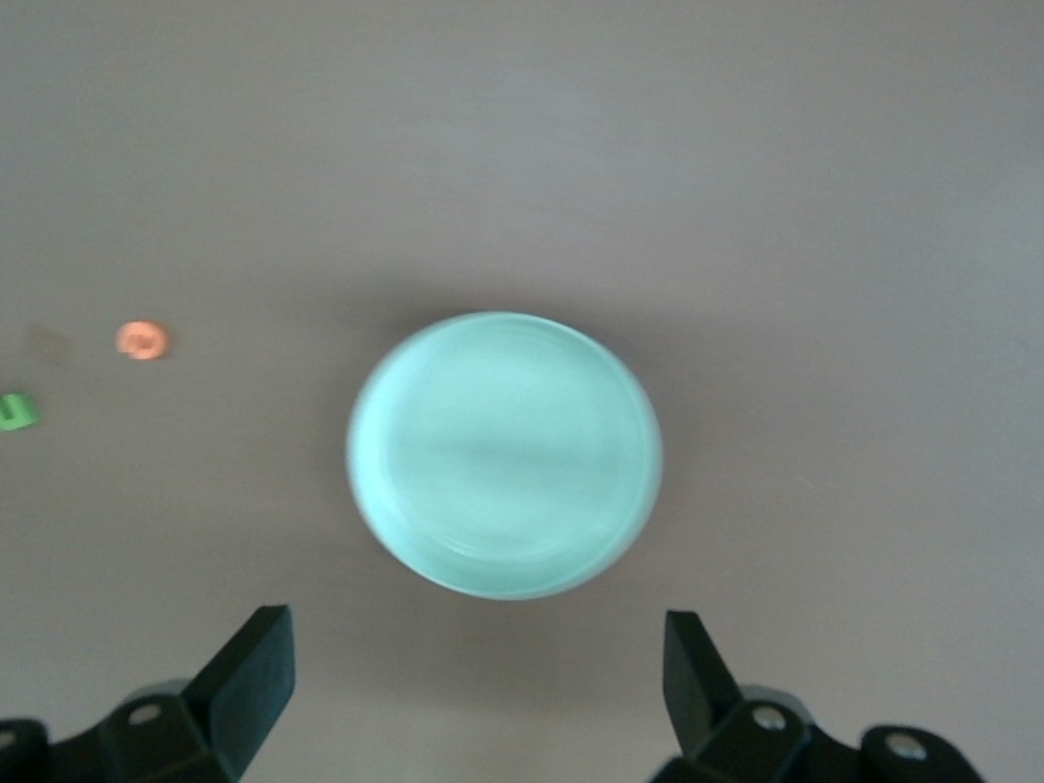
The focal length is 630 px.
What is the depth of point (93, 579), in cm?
46.4
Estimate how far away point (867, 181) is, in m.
0.39
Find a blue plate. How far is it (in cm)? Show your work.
Location: (506, 436)
Edges: (346, 455), (659, 455)
Apparent size = 659 - 346 = 313 px
True size ≈ 20.4 cm
Distance = focal length · true size / apparent size = 630 · 20.4 / 313 = 41.1 cm
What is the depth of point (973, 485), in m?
0.44
